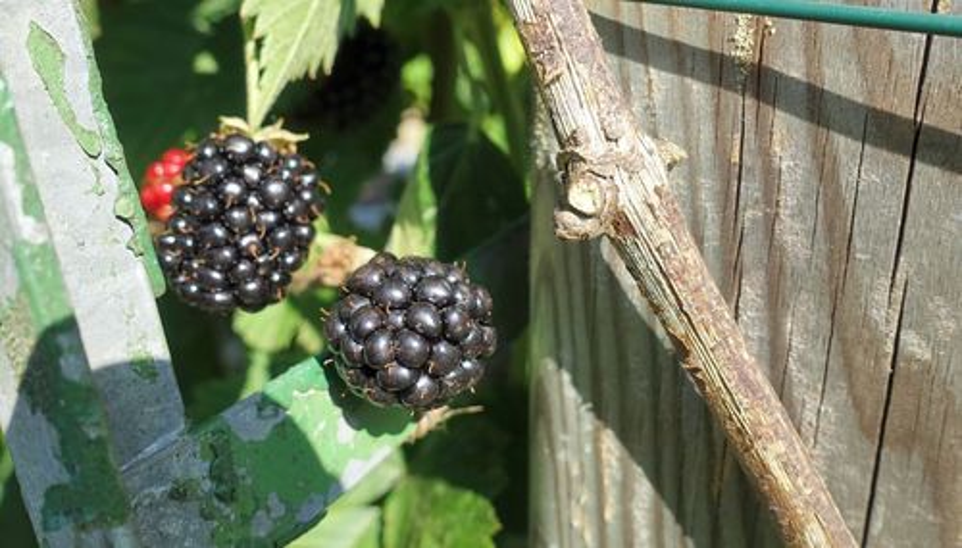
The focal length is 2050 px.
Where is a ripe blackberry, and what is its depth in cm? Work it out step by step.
Position in the image: (239, 224)
Edges: (201, 306), (274, 145)
Size in the image = sqrt((274 - 201)^2 + (306 - 145)^2) = 177 px
True size ≈ 2.6 cm
Depth = focal length * true size / size in the image = 2050 * 2.6 / 177 = 30.1 cm
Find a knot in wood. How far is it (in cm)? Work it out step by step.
Position in the image: (585, 195)
Edges: (582, 239), (589, 156)
Size in the image = sqrt((589 - 582)^2 + (239 - 156)^2) = 83 px
True size ≈ 1.0 cm
Depth = focal length * true size / size in the image = 2050 * 1.0 / 83 = 24.7 cm
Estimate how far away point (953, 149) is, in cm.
24.7
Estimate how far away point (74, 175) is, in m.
0.240
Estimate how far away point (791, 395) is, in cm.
27.2
